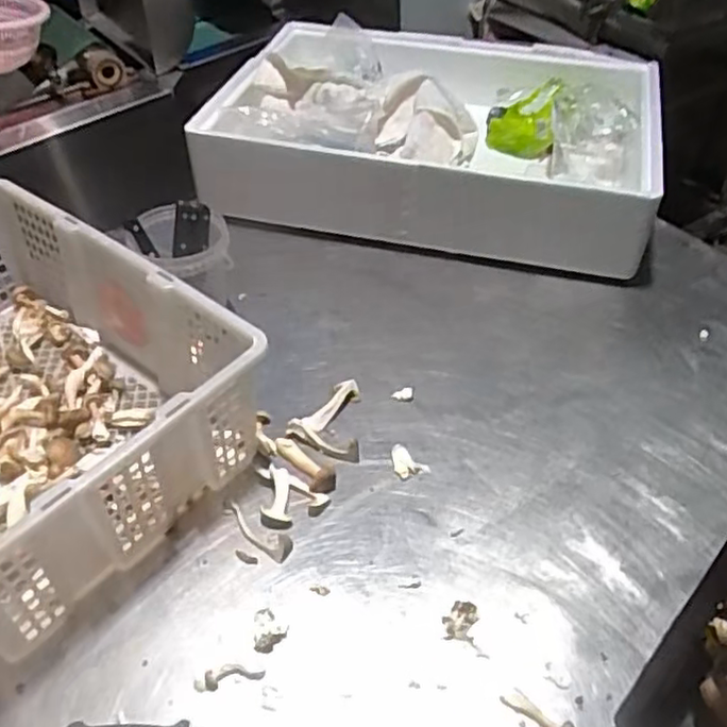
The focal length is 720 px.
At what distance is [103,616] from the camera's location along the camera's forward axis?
660mm

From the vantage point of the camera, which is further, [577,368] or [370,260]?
[370,260]

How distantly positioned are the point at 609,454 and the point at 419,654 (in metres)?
0.33

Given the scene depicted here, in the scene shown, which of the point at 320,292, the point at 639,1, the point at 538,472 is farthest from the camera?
the point at 639,1

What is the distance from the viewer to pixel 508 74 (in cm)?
145.3

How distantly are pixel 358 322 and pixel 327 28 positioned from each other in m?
0.85

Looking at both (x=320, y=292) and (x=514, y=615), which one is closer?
(x=514, y=615)

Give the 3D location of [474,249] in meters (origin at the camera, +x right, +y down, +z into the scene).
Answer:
(0.169, -0.174, 1.087)

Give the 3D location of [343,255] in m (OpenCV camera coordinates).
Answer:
(-0.030, -0.163, 1.079)

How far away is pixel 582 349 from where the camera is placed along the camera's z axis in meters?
0.94

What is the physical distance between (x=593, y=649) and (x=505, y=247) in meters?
0.61

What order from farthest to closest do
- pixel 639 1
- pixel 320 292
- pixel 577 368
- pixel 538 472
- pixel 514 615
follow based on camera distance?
pixel 639 1 → pixel 320 292 → pixel 577 368 → pixel 538 472 → pixel 514 615

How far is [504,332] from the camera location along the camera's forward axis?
3.192ft

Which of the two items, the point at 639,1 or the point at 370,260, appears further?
the point at 639,1

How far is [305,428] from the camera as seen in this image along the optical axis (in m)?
0.80

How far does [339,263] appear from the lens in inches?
42.07

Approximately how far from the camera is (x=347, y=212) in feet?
3.53

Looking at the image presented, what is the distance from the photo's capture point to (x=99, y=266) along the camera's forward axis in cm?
84.7

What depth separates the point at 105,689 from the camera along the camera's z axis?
60.7cm

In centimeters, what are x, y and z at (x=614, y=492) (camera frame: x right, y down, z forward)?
(27.1, 13.9, 77.1)

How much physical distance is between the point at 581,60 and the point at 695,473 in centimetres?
99.5

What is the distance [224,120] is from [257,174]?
123mm

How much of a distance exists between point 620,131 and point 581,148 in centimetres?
7.1
